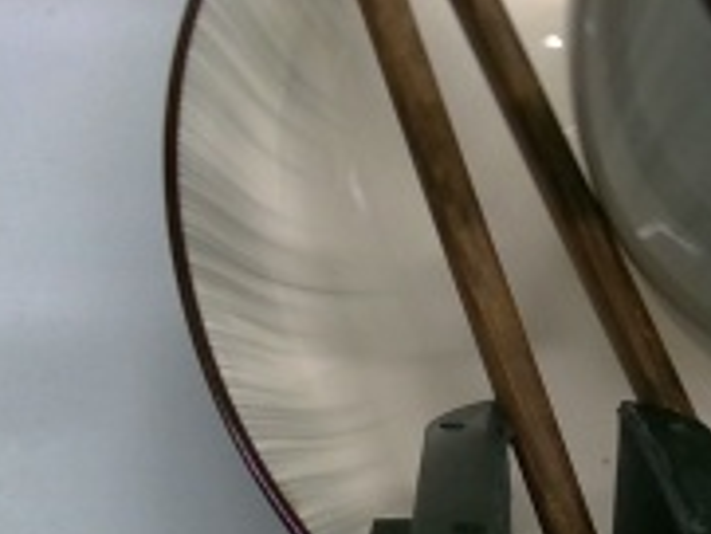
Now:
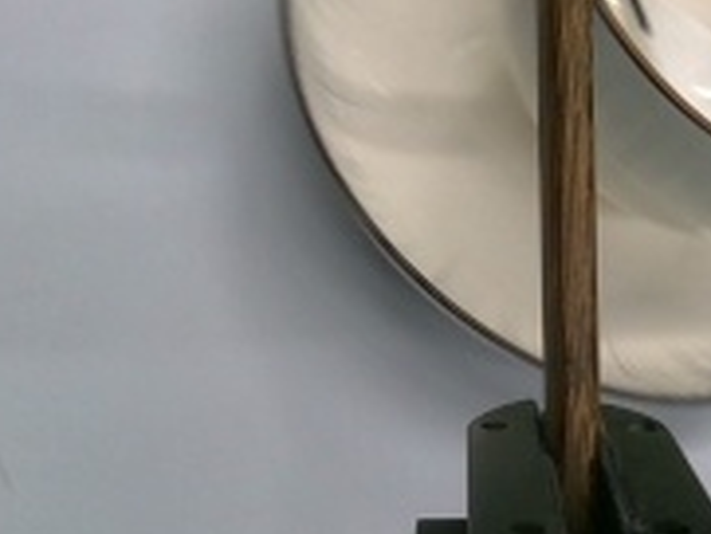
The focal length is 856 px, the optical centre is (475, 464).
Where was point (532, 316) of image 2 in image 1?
out of view
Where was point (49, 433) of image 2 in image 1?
out of view
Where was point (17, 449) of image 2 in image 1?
out of view
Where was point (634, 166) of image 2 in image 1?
out of view
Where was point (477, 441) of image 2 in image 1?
on the gripper
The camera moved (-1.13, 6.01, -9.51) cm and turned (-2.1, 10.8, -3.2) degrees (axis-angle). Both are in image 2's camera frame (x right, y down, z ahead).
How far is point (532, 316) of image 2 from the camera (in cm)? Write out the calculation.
Same point in image 1: out of view, so can't triangulate
Estimated depth: about 22.2 cm
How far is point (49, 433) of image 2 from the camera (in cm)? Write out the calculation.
Same point in image 1: out of view, so can't triangulate
Estimated depth: about 18.3 cm
